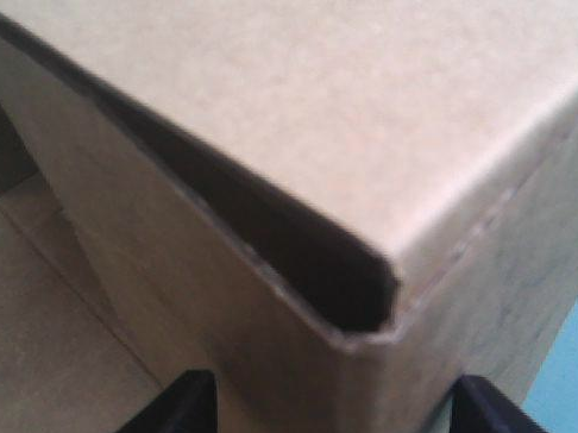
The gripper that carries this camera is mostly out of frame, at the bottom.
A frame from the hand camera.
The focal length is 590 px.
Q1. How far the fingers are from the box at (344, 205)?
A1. 3 inches

